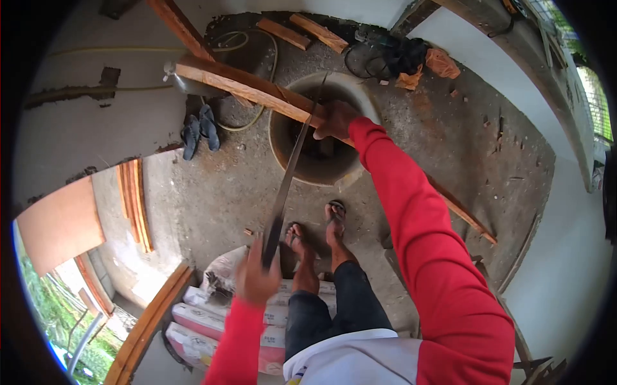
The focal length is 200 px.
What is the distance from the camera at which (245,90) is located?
1.100 ft

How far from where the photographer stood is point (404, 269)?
246 mm

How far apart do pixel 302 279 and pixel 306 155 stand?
0.495 metres

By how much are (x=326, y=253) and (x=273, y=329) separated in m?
0.516

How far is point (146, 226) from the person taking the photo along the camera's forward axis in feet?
3.425

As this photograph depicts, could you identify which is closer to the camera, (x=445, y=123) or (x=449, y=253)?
(x=449, y=253)

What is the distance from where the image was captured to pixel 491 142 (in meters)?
0.857

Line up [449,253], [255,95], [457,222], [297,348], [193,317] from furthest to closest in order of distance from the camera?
[457,222] → [193,317] → [297,348] → [255,95] → [449,253]

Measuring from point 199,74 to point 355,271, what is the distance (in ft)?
2.349

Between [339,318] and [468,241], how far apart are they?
1.162 m

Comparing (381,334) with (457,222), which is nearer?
(381,334)

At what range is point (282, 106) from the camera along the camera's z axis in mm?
366

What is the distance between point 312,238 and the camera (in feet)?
3.420

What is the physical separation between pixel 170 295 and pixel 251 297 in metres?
0.970

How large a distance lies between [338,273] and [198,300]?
875mm

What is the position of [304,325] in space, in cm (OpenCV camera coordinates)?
(-3.0, 40.7, 51.1)

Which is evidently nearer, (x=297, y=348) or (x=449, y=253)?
(x=449, y=253)

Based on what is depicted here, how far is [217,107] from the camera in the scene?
0.818 meters

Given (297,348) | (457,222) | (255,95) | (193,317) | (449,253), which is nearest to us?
(449,253)

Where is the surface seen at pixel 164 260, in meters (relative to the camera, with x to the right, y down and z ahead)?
(-1.194, 0.539, 1.173)

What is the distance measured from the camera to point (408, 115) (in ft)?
2.773

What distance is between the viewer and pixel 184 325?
0.687 m

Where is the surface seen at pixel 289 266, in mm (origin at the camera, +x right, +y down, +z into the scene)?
(-144, 418, 1078)
